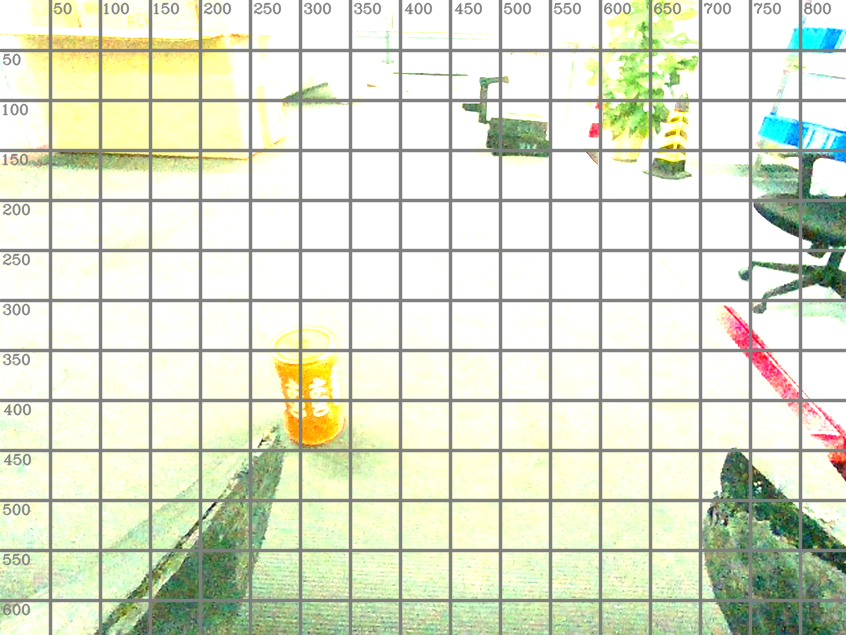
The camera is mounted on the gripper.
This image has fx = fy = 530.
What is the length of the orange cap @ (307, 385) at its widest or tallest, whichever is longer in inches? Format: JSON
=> {"estimate_in": 3.6}
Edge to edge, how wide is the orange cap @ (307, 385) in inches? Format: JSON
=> {"estimate_in": 1.6}
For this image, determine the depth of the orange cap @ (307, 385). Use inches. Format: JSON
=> {"estimate_in": 14.9}
